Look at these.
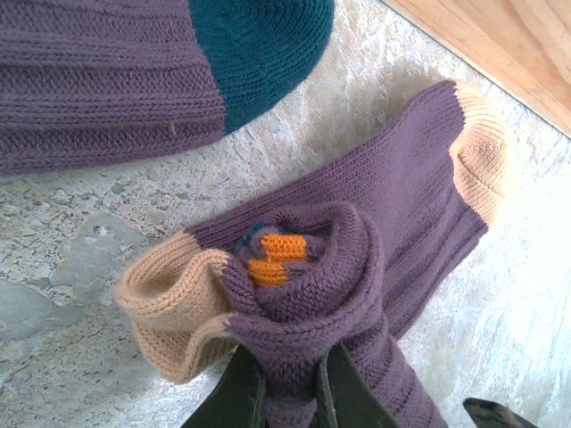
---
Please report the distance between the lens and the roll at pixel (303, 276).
Somewhere near 3.0 inches.
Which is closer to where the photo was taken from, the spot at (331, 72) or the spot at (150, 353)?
Pretty sure it's the spot at (150, 353).
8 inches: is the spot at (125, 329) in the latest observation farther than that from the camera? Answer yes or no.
No.
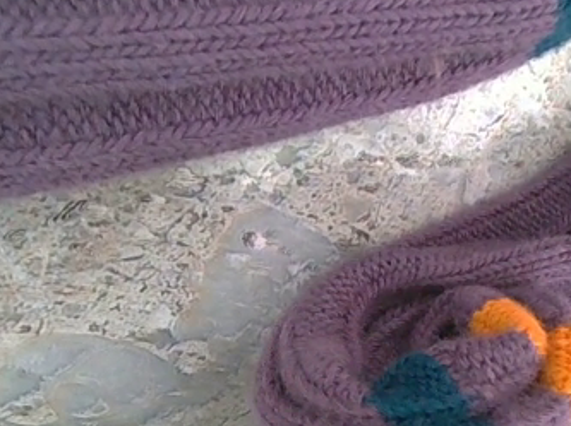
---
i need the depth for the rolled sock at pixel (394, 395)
I'd say 2.8 inches.
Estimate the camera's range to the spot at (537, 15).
The depth is 2.6 inches.
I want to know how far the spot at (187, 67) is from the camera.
It's roughly 2.5 inches from the lens.
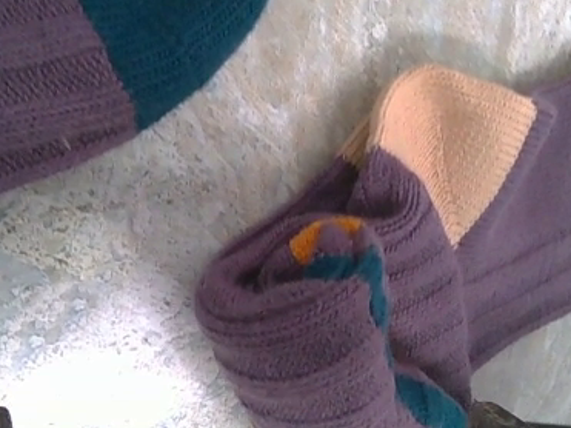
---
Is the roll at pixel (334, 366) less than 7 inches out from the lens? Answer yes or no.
Yes.
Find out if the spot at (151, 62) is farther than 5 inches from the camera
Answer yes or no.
No.
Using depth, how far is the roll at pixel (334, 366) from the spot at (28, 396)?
The distance is about 2.5 inches.
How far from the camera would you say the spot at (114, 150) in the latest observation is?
The spot at (114, 150) in the latest observation sits about 4.8 inches away.
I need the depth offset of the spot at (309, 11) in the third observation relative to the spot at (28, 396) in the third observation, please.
0.9 inches farther.
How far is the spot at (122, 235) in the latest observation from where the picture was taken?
Its depth is about 4.9 inches.
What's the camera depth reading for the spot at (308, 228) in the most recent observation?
Maybe 5.3 inches.
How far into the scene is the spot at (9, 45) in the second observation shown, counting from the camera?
It's about 2.3 inches away.
